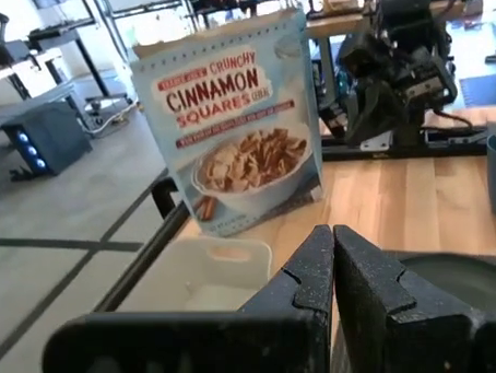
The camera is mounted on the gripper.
Relative to my fingertips, how far to the side is the box at pixel (x=223, y=79)?
Answer:
left: 101 mm
How much more forward travel do the fingers need to be level with the box at pixel (x=223, y=79)?
Answer:
about 341 mm
Work out how far left or right the plate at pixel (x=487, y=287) is from the claw.
Answer:
right: 190 mm
